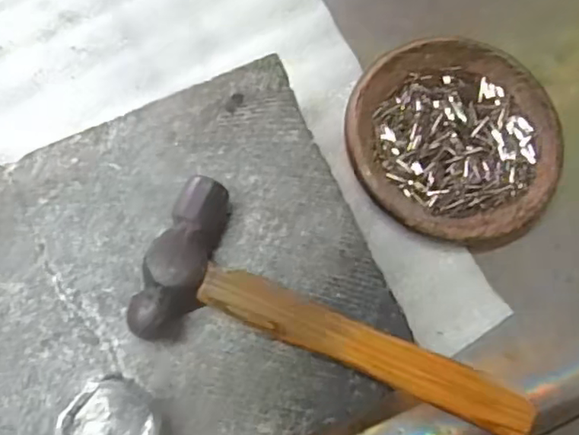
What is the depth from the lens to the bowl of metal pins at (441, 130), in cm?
31.2
